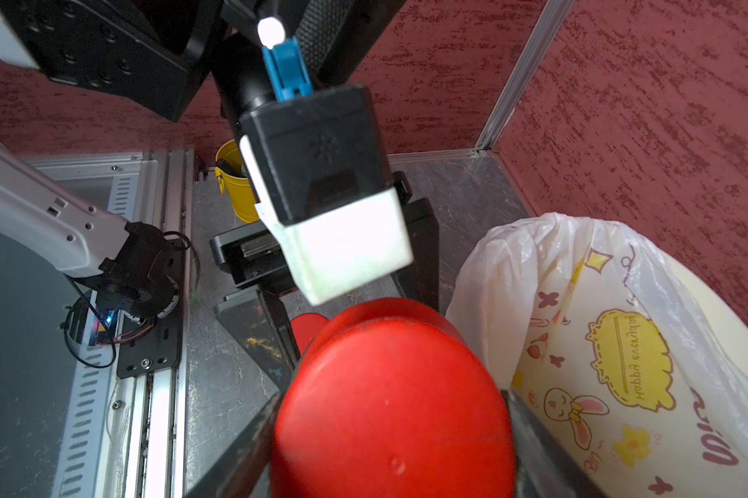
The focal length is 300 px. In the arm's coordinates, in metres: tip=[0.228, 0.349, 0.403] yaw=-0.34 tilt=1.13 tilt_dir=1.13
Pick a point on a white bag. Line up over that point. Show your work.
White bag: pixel (578, 318)
Going straight down, the gripper lands at: (390, 413)
Error right in the image ≈ 0.231 m
Error up in the image ≈ 0.117 m
Image right, in the arm's axes = (cos(yaw), sin(yaw)) = (cos(-0.34), sin(-0.34)) = (0.943, -0.333)
Image up, in the arm's axes = (-sin(yaw), cos(yaw)) = (0.333, 0.943)
Move = error right × image right + error up × image up = 0.231 × (0.943, -0.333) + 0.117 × (0.333, 0.943) = (0.257, 0.033) m
Goal = tip + move = (0.228, 0.349) + (0.257, 0.033) = (0.485, 0.382) m
Distance to move = √(0.257² + 0.033²) = 0.259 m
Lined up before moving (within 0.02 m)? 0.259 ≥ 0.02, so no
